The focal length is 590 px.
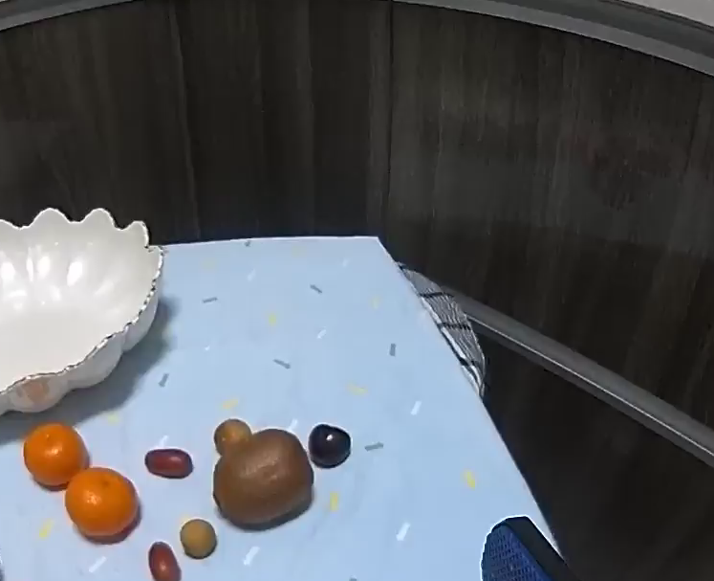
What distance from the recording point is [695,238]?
0.45 meters

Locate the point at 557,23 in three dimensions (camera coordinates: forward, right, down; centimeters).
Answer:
(45.6, 18.3, -23.1)

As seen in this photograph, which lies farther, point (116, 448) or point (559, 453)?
point (559, 453)

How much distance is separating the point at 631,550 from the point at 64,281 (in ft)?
2.35

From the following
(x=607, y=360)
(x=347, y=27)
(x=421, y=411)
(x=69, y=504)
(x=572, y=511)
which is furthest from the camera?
(x=572, y=511)

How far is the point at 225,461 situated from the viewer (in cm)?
34.5

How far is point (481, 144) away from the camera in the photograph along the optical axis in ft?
1.85

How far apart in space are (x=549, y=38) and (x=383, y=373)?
12.86 inches

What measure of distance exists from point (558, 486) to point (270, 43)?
25.24 inches

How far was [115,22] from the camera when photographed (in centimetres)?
70.4

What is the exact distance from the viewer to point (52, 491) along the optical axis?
1.154 ft

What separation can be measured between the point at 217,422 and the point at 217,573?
0.13 m

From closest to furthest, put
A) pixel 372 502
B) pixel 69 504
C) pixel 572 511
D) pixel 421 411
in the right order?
1. pixel 69 504
2. pixel 372 502
3. pixel 421 411
4. pixel 572 511

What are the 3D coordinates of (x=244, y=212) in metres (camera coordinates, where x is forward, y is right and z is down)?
(0.868, -0.166, -0.119)

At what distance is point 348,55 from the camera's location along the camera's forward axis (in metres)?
0.62

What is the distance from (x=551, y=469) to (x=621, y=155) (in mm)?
376

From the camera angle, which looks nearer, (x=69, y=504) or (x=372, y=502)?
(x=69, y=504)

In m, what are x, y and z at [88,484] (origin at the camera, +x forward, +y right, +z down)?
(0.320, -0.163, 0.119)

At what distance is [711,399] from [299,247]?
461mm

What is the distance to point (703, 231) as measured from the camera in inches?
17.39

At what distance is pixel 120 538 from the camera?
0.33 m

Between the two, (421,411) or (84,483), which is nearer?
(84,483)

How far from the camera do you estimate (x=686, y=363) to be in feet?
1.62
